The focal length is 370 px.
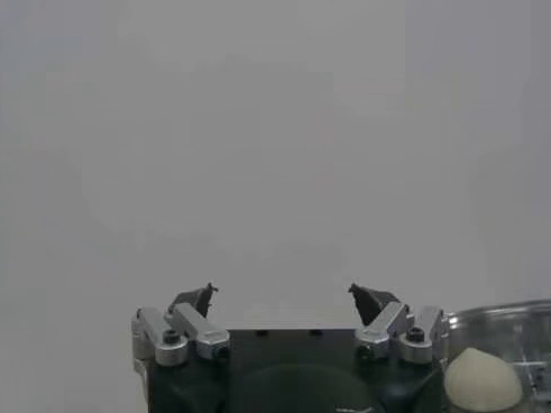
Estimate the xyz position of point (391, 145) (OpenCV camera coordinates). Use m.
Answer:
(0.168, -0.089, 0.547)

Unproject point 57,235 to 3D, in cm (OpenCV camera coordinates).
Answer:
(-32.4, 4.3, 53.4)

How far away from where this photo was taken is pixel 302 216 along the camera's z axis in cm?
54.3

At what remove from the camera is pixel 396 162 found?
0.548m

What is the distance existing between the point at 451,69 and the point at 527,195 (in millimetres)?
219

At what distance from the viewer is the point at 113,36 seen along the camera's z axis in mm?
522

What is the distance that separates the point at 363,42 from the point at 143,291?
485 mm

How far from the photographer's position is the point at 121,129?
52.8cm

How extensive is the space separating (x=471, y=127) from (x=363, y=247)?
0.780 feet

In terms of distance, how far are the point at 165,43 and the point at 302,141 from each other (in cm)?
24.1

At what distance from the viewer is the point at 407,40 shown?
54.5cm

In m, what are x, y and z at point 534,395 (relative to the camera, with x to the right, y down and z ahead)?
(0.287, 0.210, 0.415)

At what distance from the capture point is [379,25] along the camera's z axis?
54.2cm

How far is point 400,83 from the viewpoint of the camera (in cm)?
54.6

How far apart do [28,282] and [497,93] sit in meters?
0.751

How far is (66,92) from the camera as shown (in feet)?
1.718

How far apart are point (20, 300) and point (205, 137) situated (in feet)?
1.219

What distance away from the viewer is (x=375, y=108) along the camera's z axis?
0.544 meters
